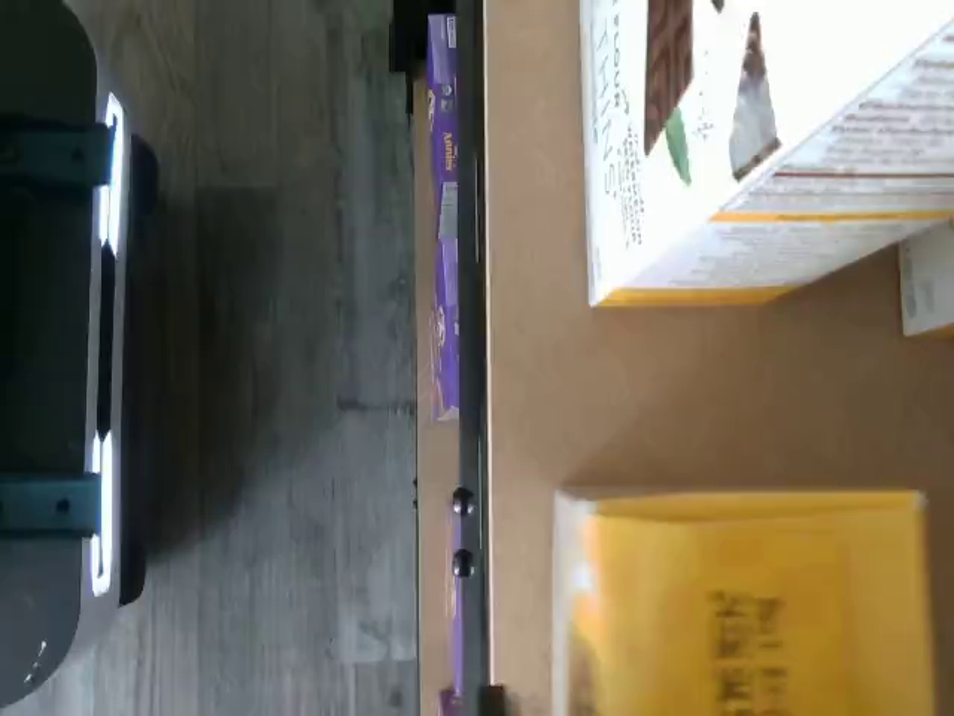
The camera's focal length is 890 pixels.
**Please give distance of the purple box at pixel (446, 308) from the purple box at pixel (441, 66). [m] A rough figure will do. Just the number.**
0.20

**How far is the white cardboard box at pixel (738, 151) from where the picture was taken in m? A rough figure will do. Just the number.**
0.14

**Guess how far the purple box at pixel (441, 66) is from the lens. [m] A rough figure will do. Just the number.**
0.73

